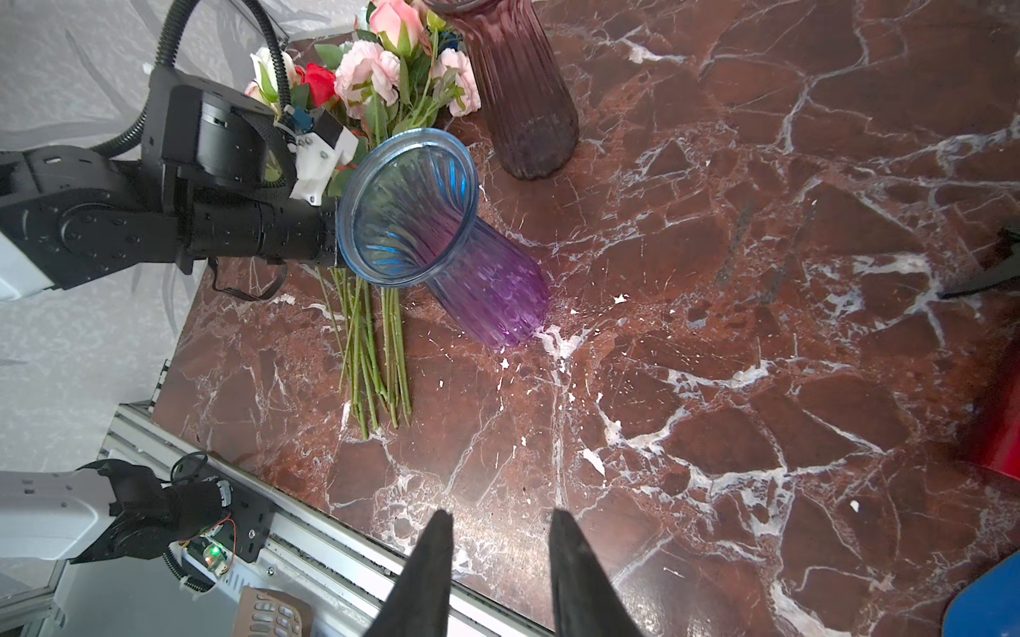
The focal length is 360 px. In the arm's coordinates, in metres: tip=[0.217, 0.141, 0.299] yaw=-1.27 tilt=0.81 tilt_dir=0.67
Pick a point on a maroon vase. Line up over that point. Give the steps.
Maroon vase: at (529, 109)
Where the gripper would land: (599, 454)
Gap right in the image ≈ -0.031 m
Gap up in the image ≈ 0.310 m
Image right, in the arm's axes = (cos(yaw), sin(yaw)) = (cos(-1.27), sin(-1.27)) = (0.296, -0.955)
Image up, in the arm's axes = (-sin(yaw), cos(yaw)) = (0.955, 0.296)
Move = gap right · image right + gap up · image up = -0.031 · (0.296, -0.955) + 0.310 · (0.955, 0.296) = (0.287, 0.121) m
Target = tip + move = (0.217, 0.141) + (0.287, 0.121) = (0.504, 0.262) m
Length of the move = √(0.287² + 0.121²) = 0.311 m
Lined up before the move (within 0.02 m)? 0.311 ≥ 0.02, so no
